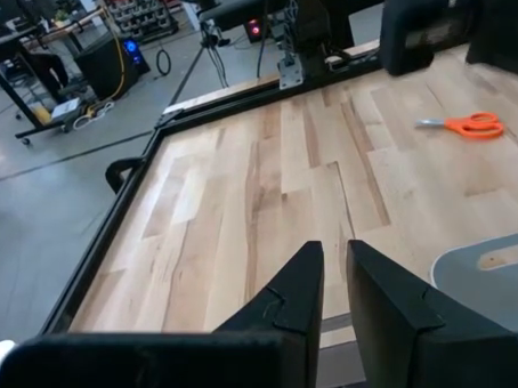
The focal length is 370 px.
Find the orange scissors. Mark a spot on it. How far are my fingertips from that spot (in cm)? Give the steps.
Where the fingertips would meet: at (335, 254), depth ≈ 11.0 cm
Orange scissors: at (478, 127), depth ≈ 50.6 cm
Forward = object depth − fingertip depth = 50.6 − 11.0 = 39.6 cm
Right of the fingertips ≈ 23.4 cm
Down from the fingertips ≈ -10.5 cm
Straight-line distance = √(forward² + right² + down²) = √(39.6² + 23.4² + (-10.5)²) = 47.2 cm
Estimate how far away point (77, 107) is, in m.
4.167
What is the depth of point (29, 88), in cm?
402.2
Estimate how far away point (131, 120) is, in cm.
376.6
